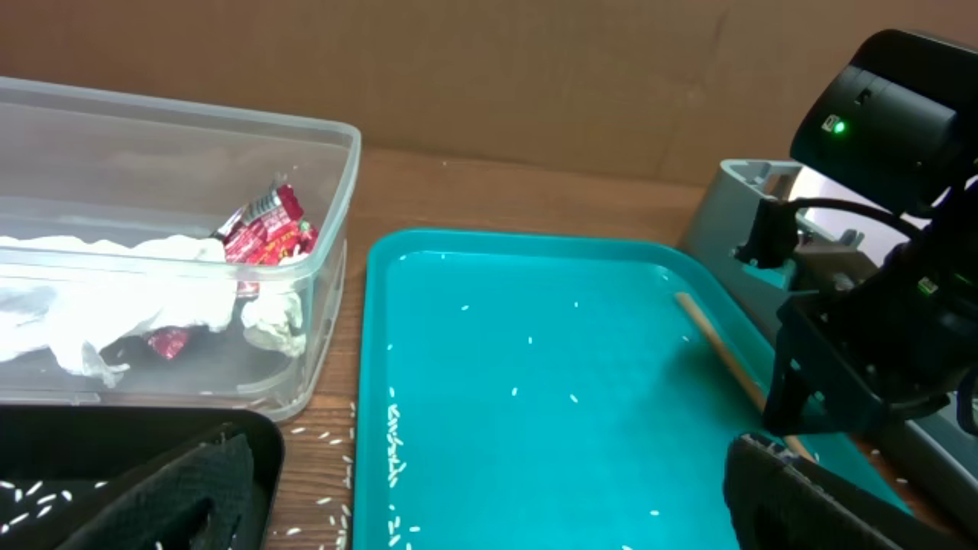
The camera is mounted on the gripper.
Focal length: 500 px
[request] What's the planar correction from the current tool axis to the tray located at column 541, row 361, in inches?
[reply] right 1.4 inches, down 5.1 inches
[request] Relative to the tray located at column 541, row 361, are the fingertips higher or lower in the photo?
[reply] lower
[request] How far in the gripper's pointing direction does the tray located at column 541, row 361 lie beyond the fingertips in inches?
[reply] 8.3 inches
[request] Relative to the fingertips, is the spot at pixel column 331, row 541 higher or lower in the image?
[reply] lower
